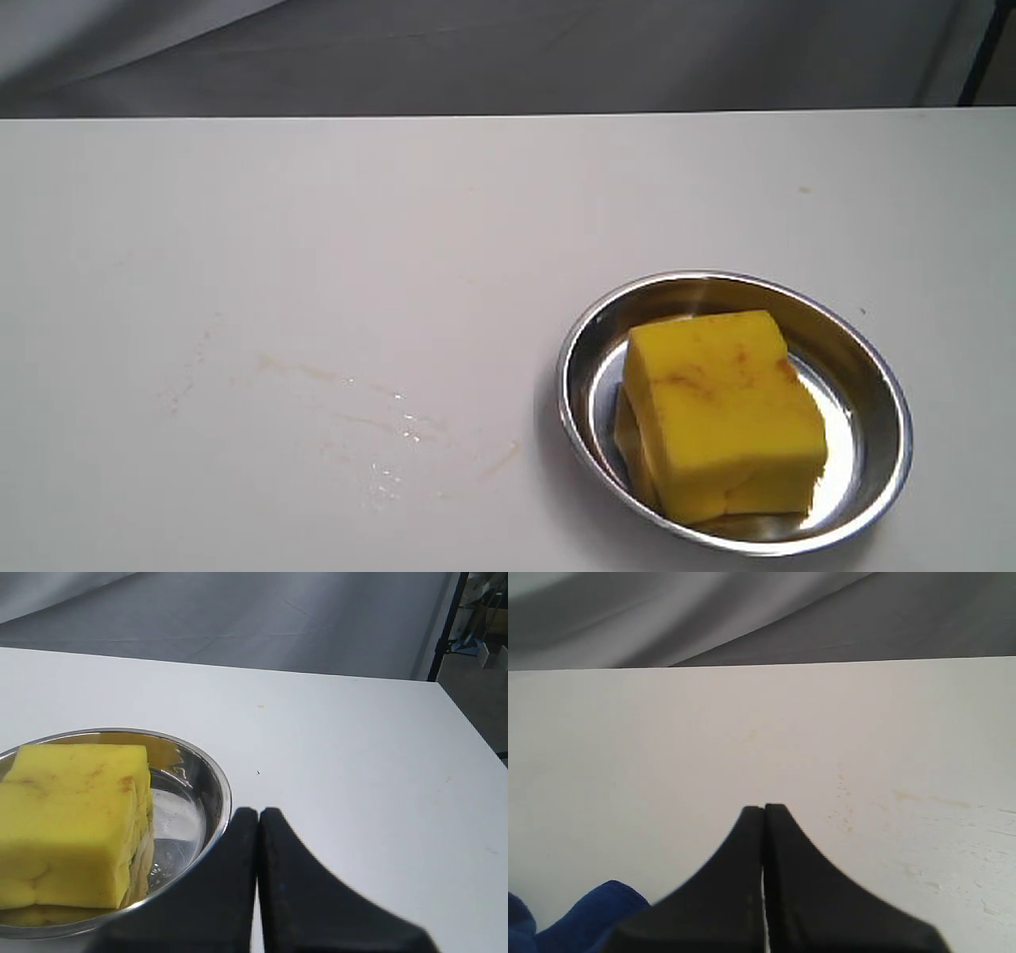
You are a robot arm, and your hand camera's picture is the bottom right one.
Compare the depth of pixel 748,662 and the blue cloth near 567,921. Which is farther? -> pixel 748,662
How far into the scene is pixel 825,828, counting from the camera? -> 356 mm
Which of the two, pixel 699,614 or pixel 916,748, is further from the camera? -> pixel 699,614
